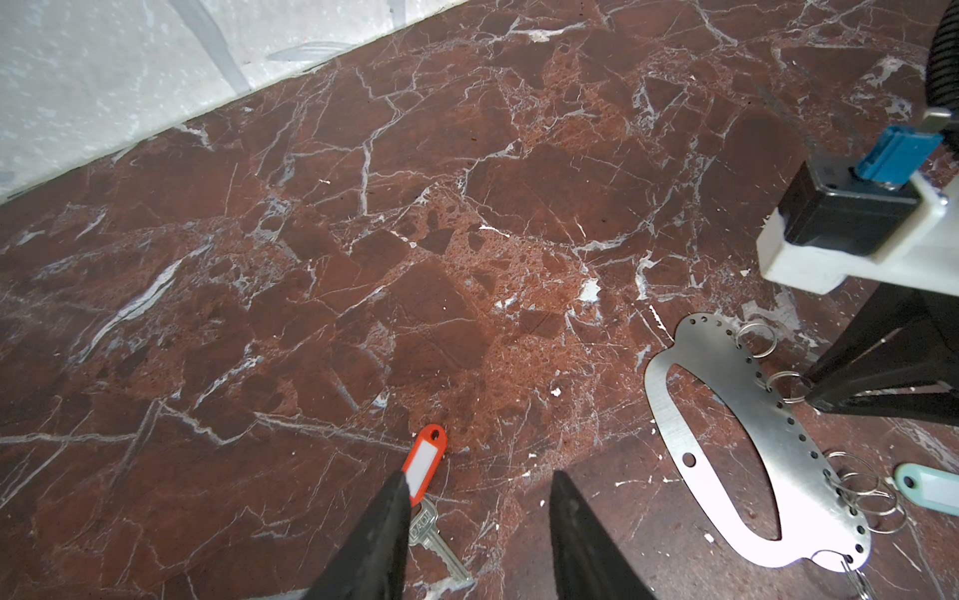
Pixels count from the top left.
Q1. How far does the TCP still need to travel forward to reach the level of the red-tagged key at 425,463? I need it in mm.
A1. Approximately 88 mm.

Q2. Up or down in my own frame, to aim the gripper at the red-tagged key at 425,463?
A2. Down.

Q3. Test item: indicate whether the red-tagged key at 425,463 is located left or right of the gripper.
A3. Left.

